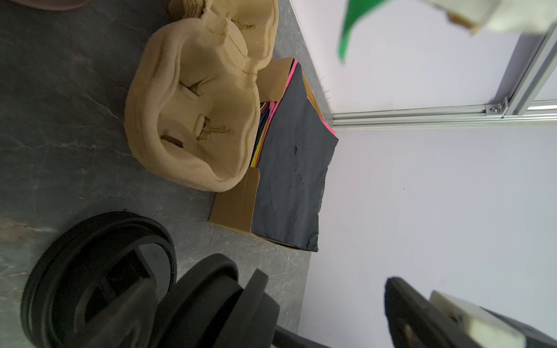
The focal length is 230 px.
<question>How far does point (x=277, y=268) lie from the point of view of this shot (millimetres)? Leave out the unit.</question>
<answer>412</answer>
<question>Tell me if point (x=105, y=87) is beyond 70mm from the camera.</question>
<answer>Yes</answer>
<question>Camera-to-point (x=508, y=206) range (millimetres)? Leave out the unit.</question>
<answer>525</answer>
